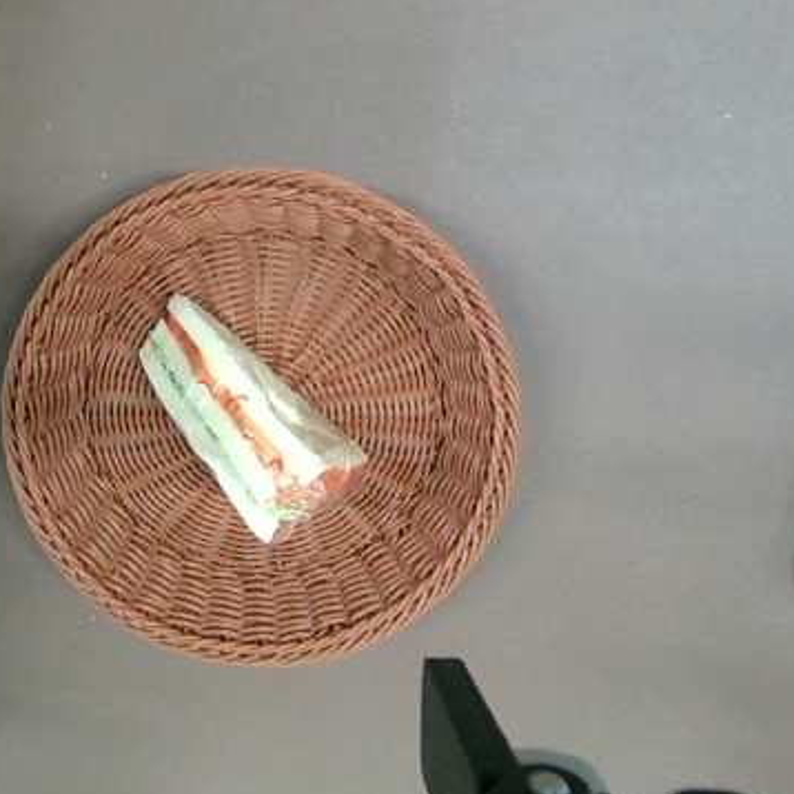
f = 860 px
> Is the breadth of the round reddish-brown basket at x=92, y=513 smaller than 7 in?
no
